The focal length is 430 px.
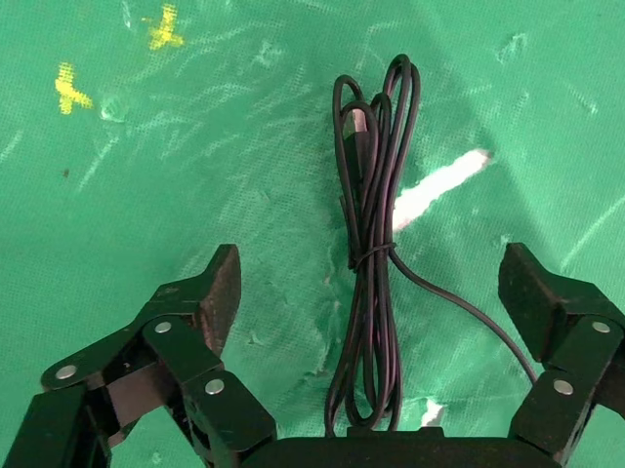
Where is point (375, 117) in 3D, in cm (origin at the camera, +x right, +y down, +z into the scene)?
(2.2, -4.0, 14.4)

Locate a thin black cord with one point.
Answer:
(374, 245)

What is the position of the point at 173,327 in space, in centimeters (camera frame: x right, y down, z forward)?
(-3.3, 2.2, 10.4)

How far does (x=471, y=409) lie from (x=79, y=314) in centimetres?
14.8

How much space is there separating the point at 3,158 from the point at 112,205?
0.130 feet

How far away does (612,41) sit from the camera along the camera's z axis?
0.506ft

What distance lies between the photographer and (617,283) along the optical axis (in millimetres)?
156

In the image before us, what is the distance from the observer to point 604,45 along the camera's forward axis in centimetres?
15.4

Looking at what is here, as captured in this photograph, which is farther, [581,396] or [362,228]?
[362,228]

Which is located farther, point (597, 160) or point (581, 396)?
point (597, 160)

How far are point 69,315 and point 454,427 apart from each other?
5.79 inches

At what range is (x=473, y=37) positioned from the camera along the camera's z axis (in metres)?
0.154

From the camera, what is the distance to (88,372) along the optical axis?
0.093 meters

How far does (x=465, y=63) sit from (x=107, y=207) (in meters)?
0.139

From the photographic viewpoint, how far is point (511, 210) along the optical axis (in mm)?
155

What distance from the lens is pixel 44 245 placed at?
156 millimetres

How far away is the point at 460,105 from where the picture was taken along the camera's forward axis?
154mm
